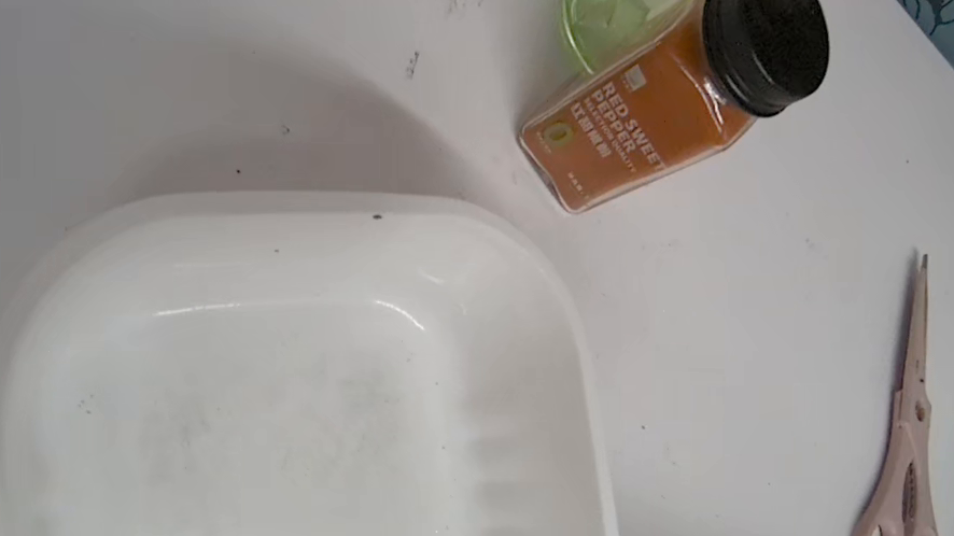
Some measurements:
Which is the more faraway one, the spice jar or the scissors @ (897, 513)?
Answer: scissors
teleop here, will the spice jar fit between the pads at 10 centimetres open? Return a boolean.
Answer: True
Length of the straight line joining the spice jar @ (740, 56) and the scissors @ (897, 513)? Give it in cm. Just the number.
Answer: 28.1
